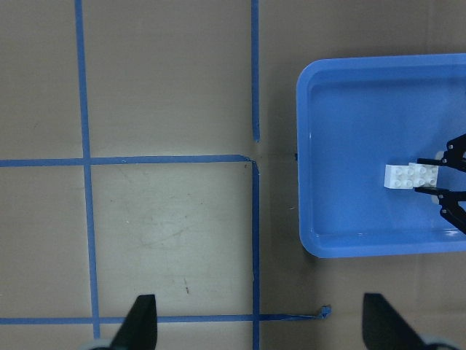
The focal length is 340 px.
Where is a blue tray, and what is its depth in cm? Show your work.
Pixel: (373, 112)
Edges: (380, 57), (385, 254)
Size in pixels = √((385 - 380)² + (254 - 57)²) = 197 px
Physical size ≈ 26.3 cm
Depth = focal length · physical size / size in pixels = 340 · 26.3 / 197 = 45.4 cm
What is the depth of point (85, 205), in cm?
48.8
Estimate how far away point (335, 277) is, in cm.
49.9
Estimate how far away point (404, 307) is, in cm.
50.4
